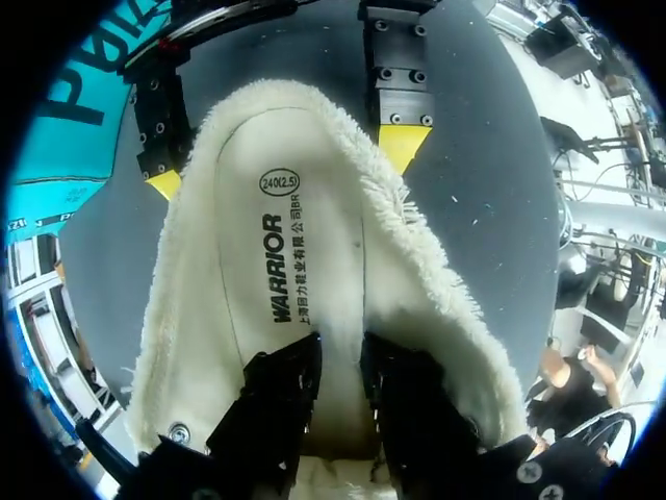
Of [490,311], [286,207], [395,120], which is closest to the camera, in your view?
[395,120]

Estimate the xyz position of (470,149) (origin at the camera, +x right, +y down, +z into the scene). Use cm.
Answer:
(7.7, -6.3, 10.2)

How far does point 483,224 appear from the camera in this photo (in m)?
0.110

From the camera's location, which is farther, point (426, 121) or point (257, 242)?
point (257, 242)

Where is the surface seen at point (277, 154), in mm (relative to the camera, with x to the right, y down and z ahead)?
(-27, -43, 83)

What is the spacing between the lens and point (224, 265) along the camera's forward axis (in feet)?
0.310

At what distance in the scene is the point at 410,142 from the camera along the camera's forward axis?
0.069 metres

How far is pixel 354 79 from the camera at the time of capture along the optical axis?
0.304ft

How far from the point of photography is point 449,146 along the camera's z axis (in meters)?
0.101

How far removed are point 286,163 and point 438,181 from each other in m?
0.078

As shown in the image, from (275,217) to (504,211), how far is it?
0.437ft

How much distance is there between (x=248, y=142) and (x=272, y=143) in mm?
11

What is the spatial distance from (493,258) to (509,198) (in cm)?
4.1

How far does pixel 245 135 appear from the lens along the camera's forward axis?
77mm

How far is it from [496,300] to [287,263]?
0.441 feet

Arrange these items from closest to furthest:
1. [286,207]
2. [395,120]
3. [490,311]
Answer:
[395,120] < [286,207] < [490,311]

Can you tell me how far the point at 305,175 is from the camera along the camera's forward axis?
85 millimetres

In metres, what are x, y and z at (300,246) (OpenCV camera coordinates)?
(-0.017, -0.004, 0.093)

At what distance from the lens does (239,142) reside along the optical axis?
0.259 ft

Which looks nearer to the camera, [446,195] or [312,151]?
[312,151]

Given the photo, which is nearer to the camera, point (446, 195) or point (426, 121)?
point (426, 121)

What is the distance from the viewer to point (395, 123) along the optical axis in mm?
63
